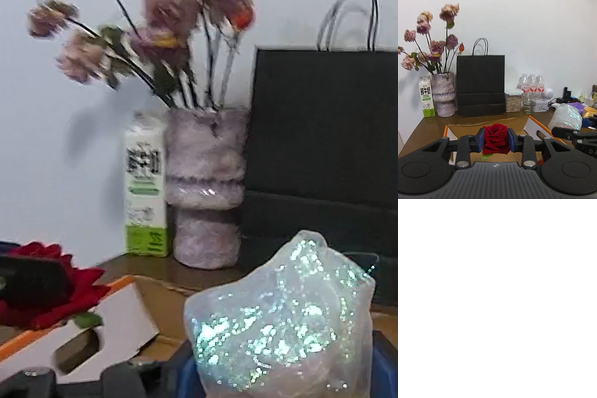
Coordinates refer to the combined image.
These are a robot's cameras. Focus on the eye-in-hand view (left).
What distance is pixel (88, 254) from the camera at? 40.6 in or so.
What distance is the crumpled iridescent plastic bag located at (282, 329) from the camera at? 4.6 in or so.
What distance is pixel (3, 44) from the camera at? 42.9 in or so.
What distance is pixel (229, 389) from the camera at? 4.4 in or so.
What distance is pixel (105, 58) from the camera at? 27.4 in or so.
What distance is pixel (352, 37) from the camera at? 26.5 in or so.
